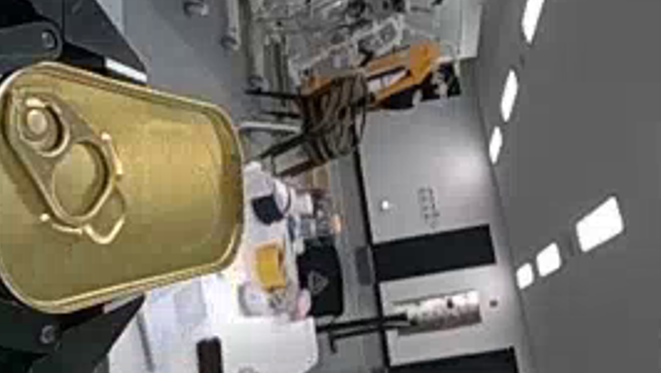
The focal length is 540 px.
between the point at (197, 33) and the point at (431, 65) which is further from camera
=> the point at (431, 65)
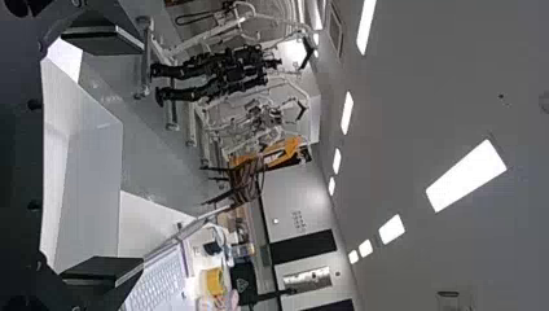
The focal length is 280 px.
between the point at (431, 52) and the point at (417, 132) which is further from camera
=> the point at (417, 132)
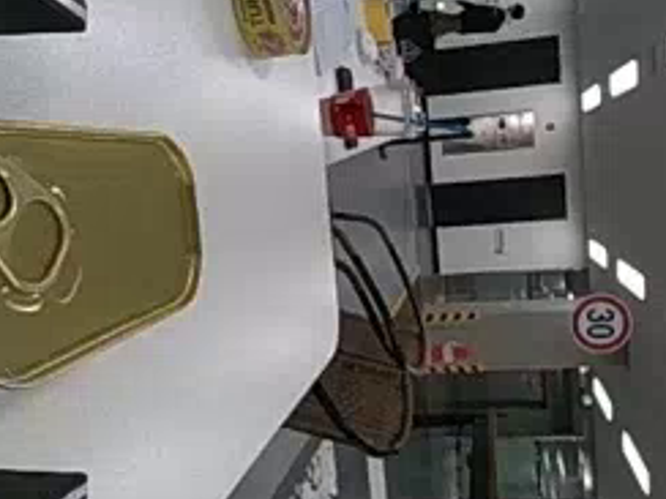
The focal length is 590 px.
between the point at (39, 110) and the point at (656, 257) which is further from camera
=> the point at (656, 257)
